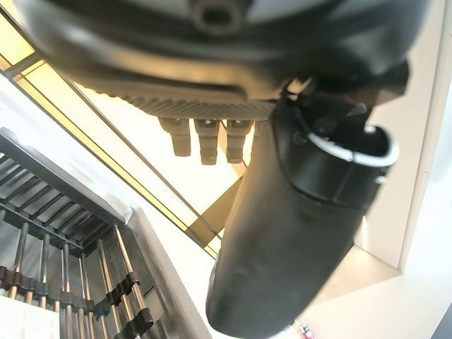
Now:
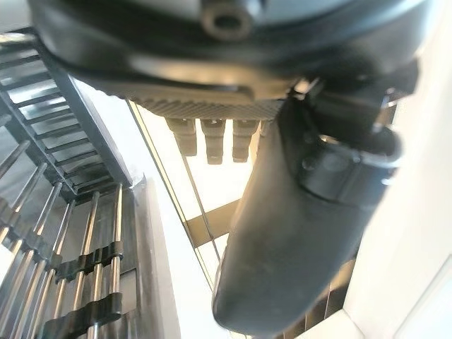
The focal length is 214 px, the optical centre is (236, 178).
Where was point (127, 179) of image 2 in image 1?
[119, 219]
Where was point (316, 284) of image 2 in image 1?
on the gripper
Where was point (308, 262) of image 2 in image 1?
on the gripper
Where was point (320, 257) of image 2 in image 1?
on the gripper
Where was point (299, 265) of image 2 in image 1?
on the gripper
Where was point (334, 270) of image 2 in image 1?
on the gripper
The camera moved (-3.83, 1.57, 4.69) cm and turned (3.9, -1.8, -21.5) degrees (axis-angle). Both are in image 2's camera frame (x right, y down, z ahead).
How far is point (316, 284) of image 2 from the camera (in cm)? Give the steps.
In image 1: it moves with the camera, so can't triangulate
Estimated depth ≈ 6.6 cm
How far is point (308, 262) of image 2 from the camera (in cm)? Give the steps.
In image 1: it moves with the camera, so can't triangulate
Estimated depth ≈ 6.2 cm
